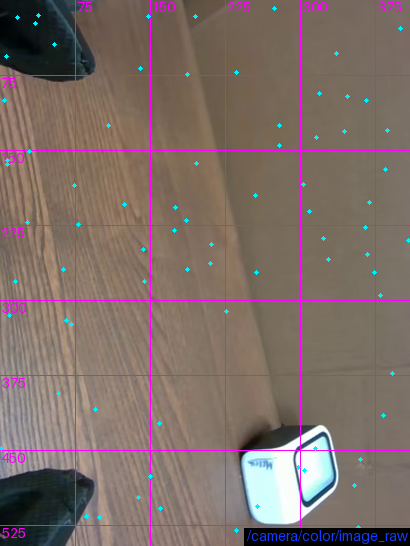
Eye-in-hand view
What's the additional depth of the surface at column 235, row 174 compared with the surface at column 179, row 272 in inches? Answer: 7.9
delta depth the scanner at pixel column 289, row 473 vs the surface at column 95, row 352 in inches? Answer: 5.6
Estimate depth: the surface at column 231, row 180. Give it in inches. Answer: 25.9
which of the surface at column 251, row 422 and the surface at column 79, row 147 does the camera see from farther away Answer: surface at column 251, row 422
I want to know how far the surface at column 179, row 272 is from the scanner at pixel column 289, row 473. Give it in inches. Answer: 11.1
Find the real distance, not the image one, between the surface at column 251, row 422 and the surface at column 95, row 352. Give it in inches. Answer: 12.0
